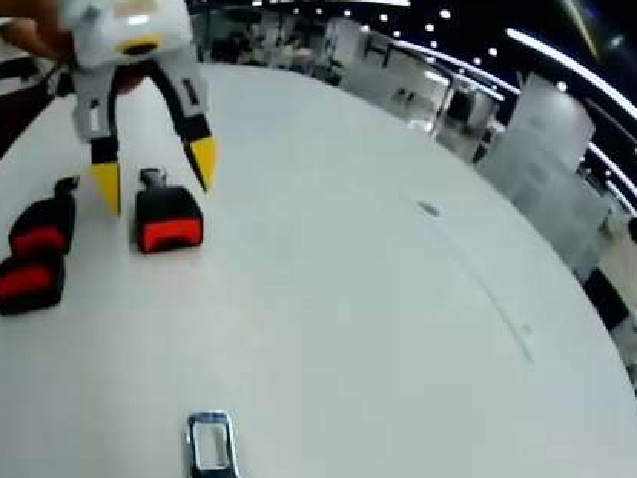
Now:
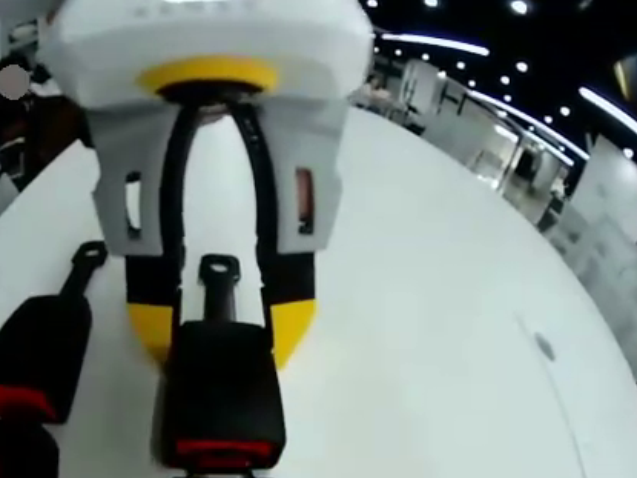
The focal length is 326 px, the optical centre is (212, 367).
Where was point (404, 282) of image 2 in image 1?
[289, 171]
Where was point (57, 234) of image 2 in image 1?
[37, 180]
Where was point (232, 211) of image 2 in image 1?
[159, 148]
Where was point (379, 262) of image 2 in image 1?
[270, 163]
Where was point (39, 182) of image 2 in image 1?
[8, 156]
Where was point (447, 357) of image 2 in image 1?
[323, 205]
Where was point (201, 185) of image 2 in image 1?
[136, 137]
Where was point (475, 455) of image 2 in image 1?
[353, 252]
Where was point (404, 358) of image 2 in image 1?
[286, 205]
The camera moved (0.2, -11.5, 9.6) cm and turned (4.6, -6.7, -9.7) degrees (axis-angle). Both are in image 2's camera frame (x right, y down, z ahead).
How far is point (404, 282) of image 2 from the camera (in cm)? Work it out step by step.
In image 1: (289, 171)
Lens distortion: too large to triangulate
Depth by eye ≈ 24.3 cm
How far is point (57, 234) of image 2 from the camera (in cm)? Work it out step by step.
In image 1: (37, 180)
Lens distortion: too large to triangulate
Depth by eye ≈ 25.2 cm
